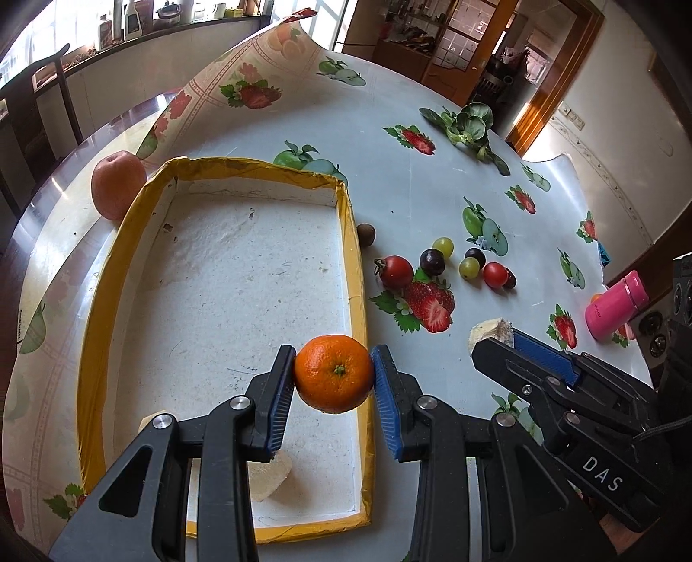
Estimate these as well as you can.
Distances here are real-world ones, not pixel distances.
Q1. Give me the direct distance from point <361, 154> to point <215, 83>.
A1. About 23.8 cm.

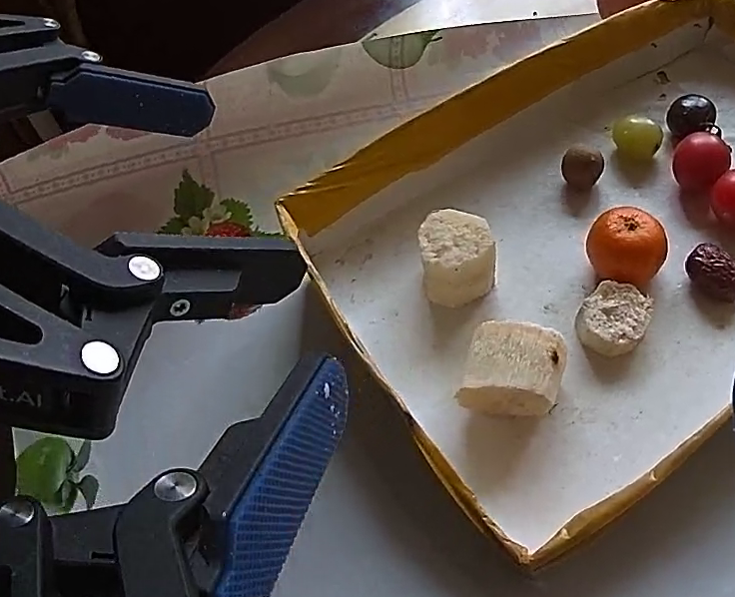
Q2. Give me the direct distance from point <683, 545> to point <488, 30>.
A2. About 31.9 cm.

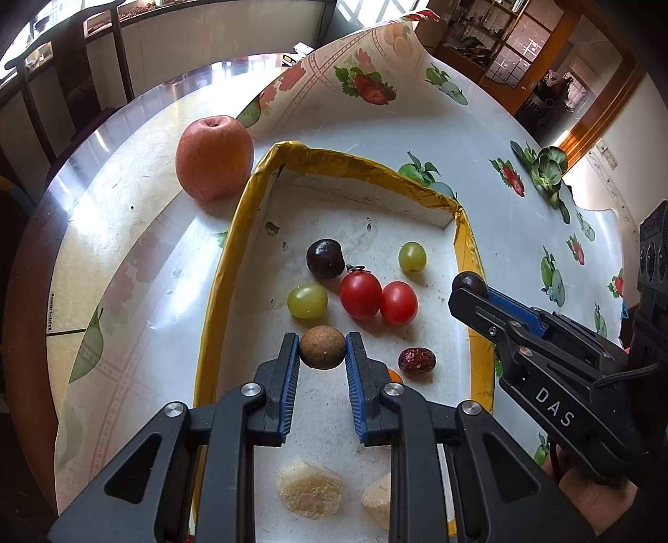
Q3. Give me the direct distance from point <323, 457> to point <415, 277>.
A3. About 15.8 cm.

